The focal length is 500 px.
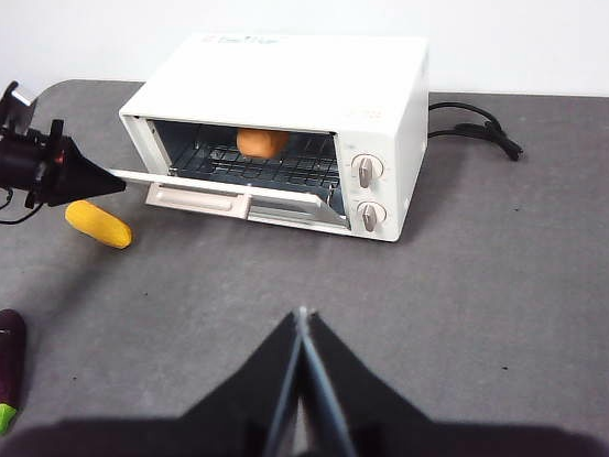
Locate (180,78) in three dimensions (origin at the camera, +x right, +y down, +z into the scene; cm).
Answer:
(-16.5, -19.9, 66.2)

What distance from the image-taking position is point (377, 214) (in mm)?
619

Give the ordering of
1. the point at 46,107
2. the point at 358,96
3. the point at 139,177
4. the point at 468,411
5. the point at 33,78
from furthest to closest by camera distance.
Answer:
the point at 33,78, the point at 46,107, the point at 139,177, the point at 358,96, the point at 468,411

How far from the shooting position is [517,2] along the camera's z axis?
0.761 meters

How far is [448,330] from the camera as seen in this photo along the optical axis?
1.901 ft

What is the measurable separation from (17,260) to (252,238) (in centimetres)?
36.7

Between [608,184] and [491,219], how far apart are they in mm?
173

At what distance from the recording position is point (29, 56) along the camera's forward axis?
3.694 feet

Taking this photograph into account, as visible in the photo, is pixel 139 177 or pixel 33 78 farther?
pixel 33 78

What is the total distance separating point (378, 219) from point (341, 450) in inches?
21.87

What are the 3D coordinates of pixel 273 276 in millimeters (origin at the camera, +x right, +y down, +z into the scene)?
(-42, 66, 671)

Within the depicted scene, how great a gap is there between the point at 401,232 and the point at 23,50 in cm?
96.2

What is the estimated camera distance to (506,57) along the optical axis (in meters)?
0.832

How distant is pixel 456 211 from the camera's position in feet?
2.308

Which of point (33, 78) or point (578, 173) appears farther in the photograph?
point (33, 78)

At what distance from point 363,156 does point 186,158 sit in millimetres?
287

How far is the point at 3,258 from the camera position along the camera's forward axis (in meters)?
0.772

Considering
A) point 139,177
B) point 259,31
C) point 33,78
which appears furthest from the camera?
point 33,78

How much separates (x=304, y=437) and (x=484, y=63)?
2.241 feet

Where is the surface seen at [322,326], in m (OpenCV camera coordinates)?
(0.004, 0.023, 0.118)

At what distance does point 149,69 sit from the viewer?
1067 millimetres

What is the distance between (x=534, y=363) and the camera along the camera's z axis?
53.8 cm

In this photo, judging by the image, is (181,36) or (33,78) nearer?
(181,36)
